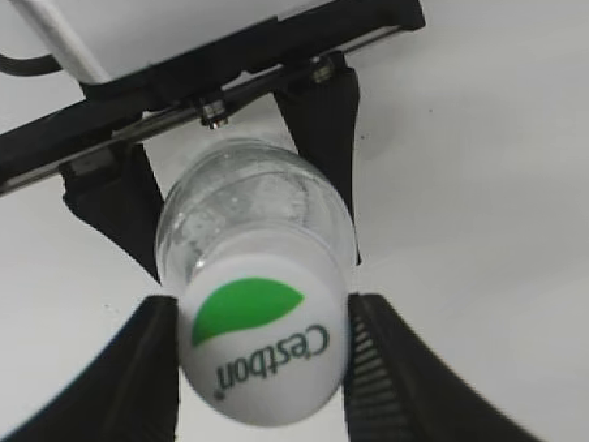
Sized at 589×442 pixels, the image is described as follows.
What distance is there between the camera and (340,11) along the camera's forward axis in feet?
0.61

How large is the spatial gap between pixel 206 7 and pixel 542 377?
23.8cm

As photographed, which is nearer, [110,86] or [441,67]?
[110,86]

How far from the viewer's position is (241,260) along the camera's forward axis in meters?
0.11

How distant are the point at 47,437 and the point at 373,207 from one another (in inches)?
8.88

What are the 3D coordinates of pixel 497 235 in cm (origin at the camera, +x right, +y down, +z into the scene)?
(9.0, 0.6, 28.9)

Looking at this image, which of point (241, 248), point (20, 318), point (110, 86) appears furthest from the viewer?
point (20, 318)

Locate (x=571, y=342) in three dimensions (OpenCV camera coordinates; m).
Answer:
(0.121, 0.053, 0.287)

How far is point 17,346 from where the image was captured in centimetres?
28.4

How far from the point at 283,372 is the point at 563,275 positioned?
0.710 feet

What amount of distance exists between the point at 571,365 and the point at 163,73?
222 millimetres

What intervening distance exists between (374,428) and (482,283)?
202 mm

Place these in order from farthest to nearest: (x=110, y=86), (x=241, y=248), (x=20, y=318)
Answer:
(x=20, y=318)
(x=110, y=86)
(x=241, y=248)

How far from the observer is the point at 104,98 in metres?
0.17

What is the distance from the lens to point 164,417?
0.344 ft

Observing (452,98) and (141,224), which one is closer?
(141,224)

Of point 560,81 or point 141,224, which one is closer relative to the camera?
point 141,224

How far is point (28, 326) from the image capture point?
0.28 meters

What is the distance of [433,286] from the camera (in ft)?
0.95

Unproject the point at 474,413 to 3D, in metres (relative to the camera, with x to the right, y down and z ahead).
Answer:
(0.022, 0.024, 0.081)

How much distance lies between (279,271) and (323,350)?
15 millimetres

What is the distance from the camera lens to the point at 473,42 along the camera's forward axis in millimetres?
290

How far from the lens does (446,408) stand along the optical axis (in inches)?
3.21
